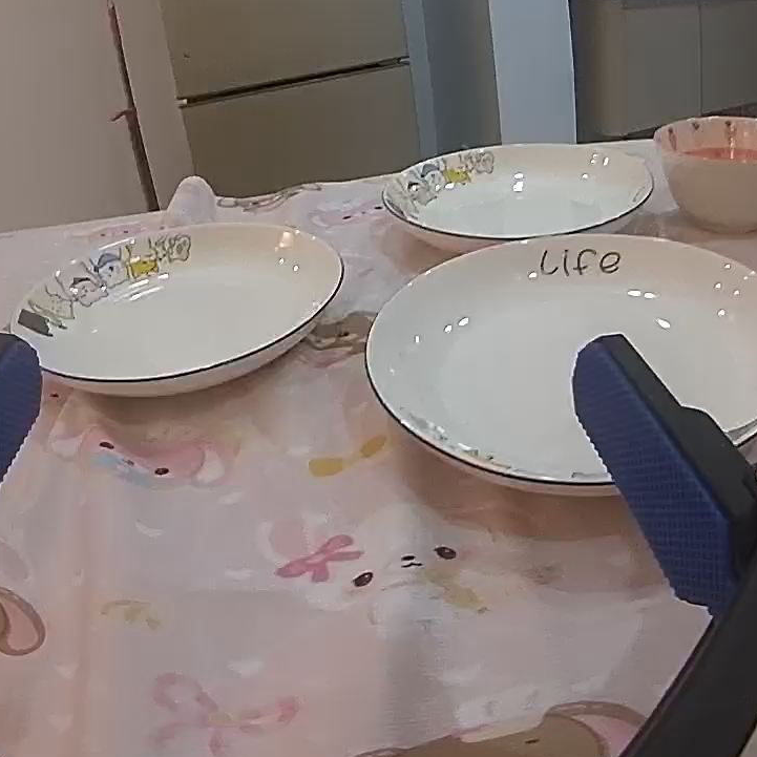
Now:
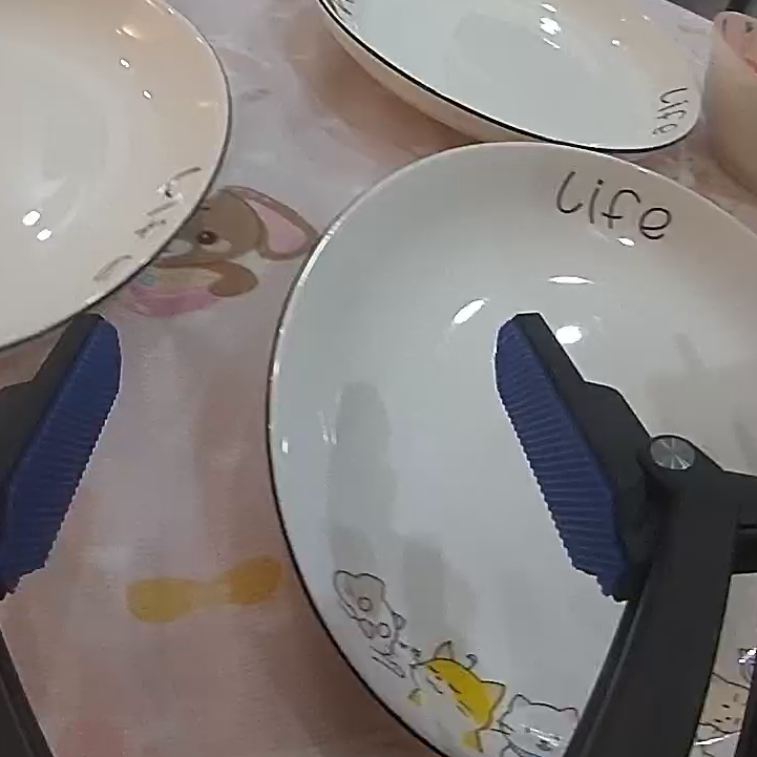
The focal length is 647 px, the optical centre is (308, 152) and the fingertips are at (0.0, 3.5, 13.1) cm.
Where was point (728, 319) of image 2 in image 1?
[680, 303]
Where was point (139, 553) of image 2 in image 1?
[315, 449]
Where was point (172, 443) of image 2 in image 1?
[332, 408]
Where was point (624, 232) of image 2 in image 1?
[590, 274]
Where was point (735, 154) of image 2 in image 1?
[700, 215]
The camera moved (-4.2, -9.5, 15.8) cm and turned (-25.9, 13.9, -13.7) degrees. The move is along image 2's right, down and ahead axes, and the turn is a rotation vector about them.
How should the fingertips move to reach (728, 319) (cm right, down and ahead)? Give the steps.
Match in image 1: (680, 303)
Lens distortion: noticeable, but triangulation still works here
Corrected for the turn = (680, 303) rotated by (25.9, -13.9, 13.7) degrees = (480, 64)
Shift in y = 64 - 319 = -255 px
Pixels from centre = 64 - 152 = -88 px
Depth = (focal length * move down - pixels from centre * move ahead) / shift = (647 * (-9.5) - (-88) * 15.8) / (-255) = (-6146.5 - (-1390.4)) / (-255) = -4756.1 / (-255) = 18.7 cm
Right of the camera ≈ 14.8 cm
Down from the camera ≈ 5.9 cm
Offset = (right, down, depth) - fingertips = (14.8, 5.9, 18.7) - (0.0, 3.5, 13.1) = (14.8, 2.4, 5.6) cm
Would closing now pinch that exact spot? no
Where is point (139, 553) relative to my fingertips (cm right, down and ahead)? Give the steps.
Match in image 1: (315, 449)
Lens distortion: noticeable, but triangulation still works here
Corrected for the turn = (315, 449) rotated by (25.9, -13.9, 13.7) degrees = (127, 119)
Shift in y = 119 - 553 = -434 px
Pixels from centre = 119 - 152 = -33 px
Depth = (focal length * move down - pixels from centre * move ahead) / shift = (647 * (-9.5) - (-33) * 15.8) / (-434) = (-6146.5 - (-521.4)) / (-434) = -5625.1 / (-434) = 13.0 cm
Right of the camera ≈ -4.1 cm
Down from the camera ≈ 9.7 cm
Offset = (right, down, depth) - fingertips = (-4.1, 9.7, 13.0) - (0.0, 3.5, 13.1) = (-4.1, 6.2, -0.1) cm
Would closing now pinch that exact spot? no
